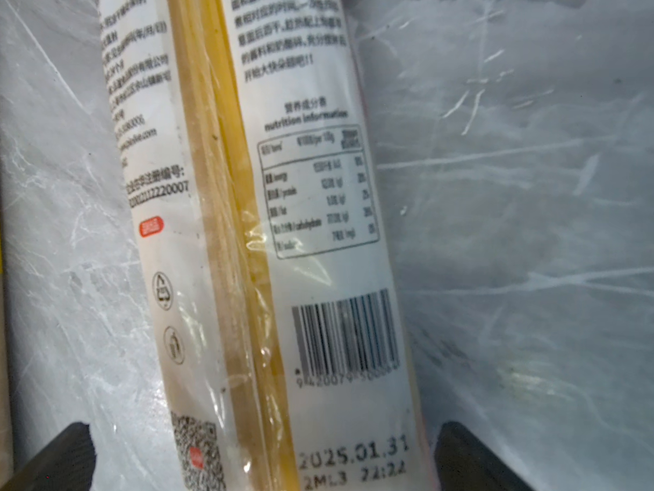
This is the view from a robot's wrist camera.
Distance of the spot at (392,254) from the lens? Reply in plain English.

It's about 4.9 inches away.

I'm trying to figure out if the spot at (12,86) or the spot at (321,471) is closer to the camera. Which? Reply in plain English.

It looks like the spot at (321,471) is nearer.

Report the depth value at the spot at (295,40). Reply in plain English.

Roughly 3.7 inches from the viewpoint.

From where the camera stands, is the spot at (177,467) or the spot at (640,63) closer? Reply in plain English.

The spot at (640,63), it seems.

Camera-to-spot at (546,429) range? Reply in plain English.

The camera is 4.8 inches from the spot at (546,429).

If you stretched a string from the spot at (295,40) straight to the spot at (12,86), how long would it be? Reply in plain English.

Roughly 5.7 inches.

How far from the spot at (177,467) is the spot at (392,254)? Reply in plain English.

About 4.6 inches, straight-line.

